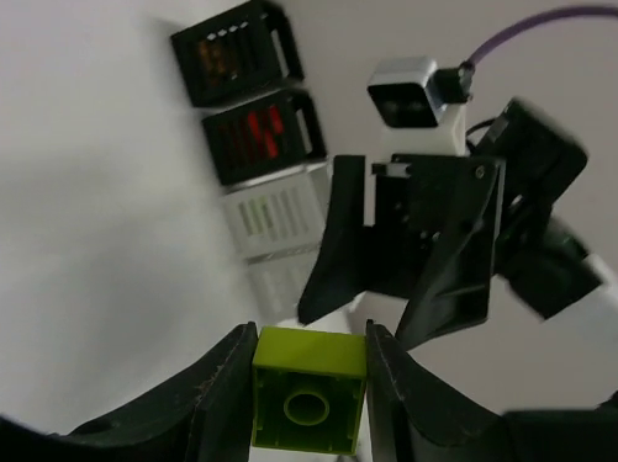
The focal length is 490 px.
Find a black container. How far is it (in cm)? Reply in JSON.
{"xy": [234, 54], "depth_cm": 49.2}
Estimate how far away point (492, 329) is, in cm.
85.5
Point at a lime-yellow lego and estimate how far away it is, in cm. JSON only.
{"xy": [309, 372], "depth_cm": 13.2}
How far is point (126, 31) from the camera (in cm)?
43.8
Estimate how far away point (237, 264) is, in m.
0.540
